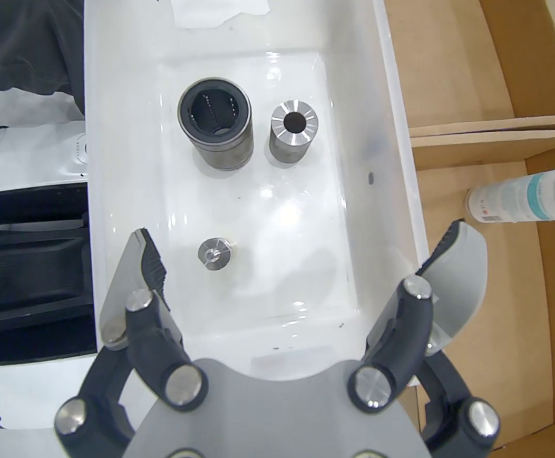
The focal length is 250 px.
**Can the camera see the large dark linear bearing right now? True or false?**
true

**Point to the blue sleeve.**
blue sleeve not visible

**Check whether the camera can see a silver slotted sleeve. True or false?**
true

